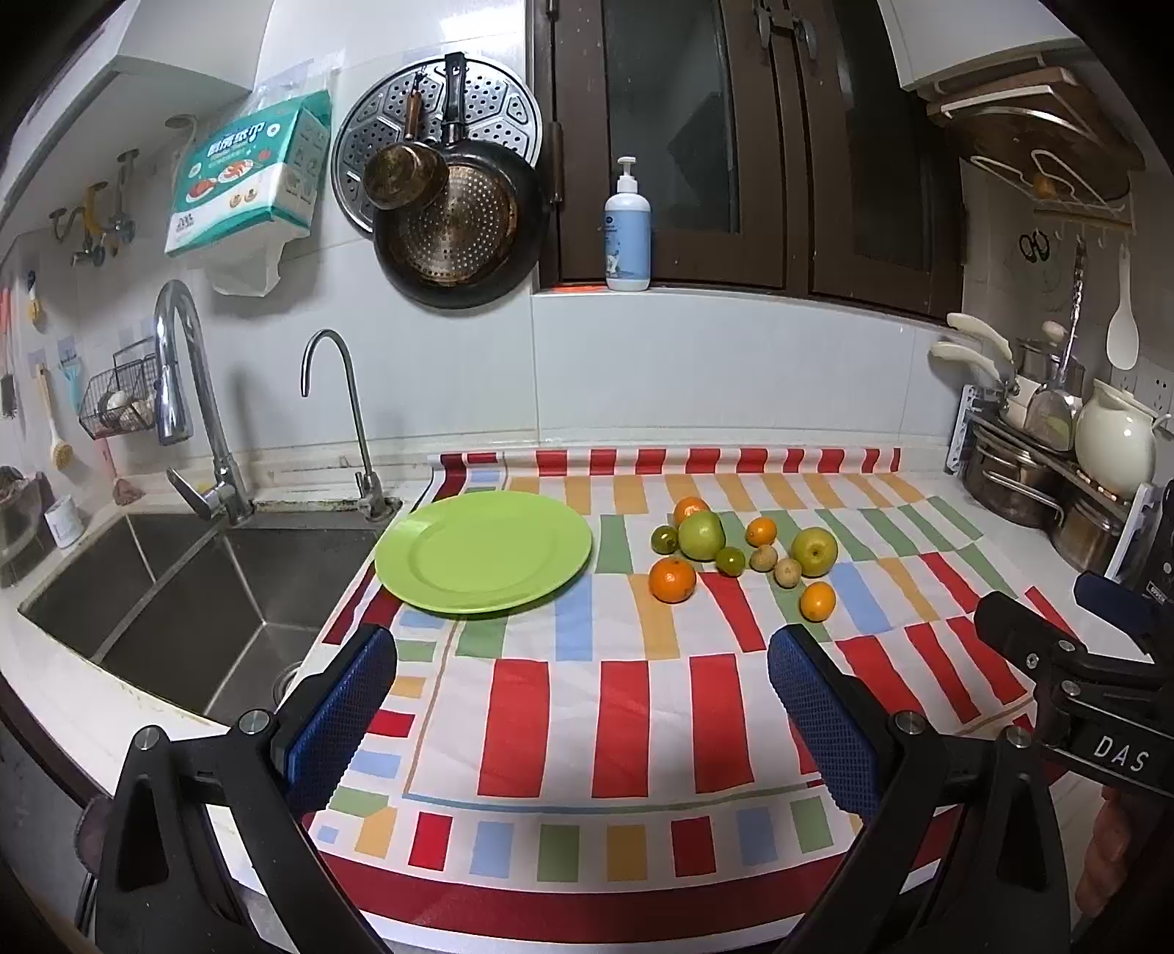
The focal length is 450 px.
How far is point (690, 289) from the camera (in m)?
0.572
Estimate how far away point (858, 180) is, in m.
0.486
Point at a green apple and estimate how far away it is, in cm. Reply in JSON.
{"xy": [817, 551], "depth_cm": 39.1}
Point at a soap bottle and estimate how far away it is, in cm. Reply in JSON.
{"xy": [625, 213], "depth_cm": 48.9}
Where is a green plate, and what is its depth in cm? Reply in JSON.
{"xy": [486, 551], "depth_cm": 45.9}
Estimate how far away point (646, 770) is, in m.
0.243
